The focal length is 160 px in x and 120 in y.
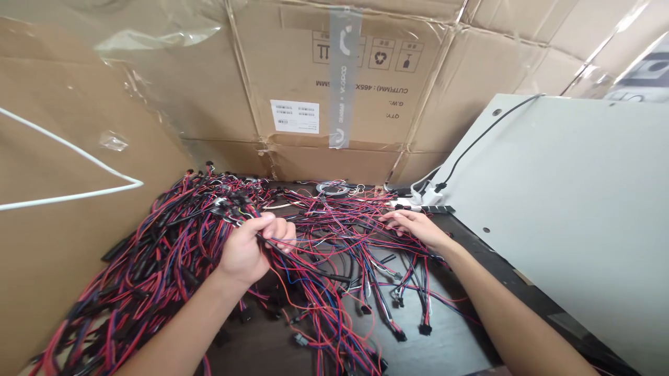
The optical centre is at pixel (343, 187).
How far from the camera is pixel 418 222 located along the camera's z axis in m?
0.321

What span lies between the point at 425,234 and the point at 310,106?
0.410 meters

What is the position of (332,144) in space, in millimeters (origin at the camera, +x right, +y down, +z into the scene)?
(-28, -144, 411)

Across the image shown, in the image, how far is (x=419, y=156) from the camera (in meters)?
0.460

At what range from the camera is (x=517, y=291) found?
29.3 cm

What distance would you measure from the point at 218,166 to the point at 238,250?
0.439 meters

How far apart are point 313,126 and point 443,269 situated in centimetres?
48.7

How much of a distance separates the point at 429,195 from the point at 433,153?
0.515 feet

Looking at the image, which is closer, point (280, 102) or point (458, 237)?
point (280, 102)

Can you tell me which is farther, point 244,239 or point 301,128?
point 301,128

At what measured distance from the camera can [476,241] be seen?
1.271ft

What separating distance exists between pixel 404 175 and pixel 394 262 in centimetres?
32.4

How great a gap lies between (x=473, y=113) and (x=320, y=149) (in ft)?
1.253

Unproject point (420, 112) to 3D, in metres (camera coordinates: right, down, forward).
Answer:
(0.170, -0.221, 0.363)

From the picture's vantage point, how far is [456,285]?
0.302m

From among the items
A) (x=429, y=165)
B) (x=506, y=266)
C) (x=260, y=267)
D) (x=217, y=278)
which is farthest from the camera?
(x=429, y=165)

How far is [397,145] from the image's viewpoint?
0.419m

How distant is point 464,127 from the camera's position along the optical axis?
414mm

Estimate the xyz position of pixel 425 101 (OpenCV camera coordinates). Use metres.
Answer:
(0.171, -0.242, 0.346)

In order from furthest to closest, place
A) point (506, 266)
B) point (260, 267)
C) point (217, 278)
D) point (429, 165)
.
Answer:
point (429, 165) → point (506, 266) → point (260, 267) → point (217, 278)

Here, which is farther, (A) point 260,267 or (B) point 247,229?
(A) point 260,267

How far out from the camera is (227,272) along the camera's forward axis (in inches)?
7.22

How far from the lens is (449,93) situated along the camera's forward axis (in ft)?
1.131
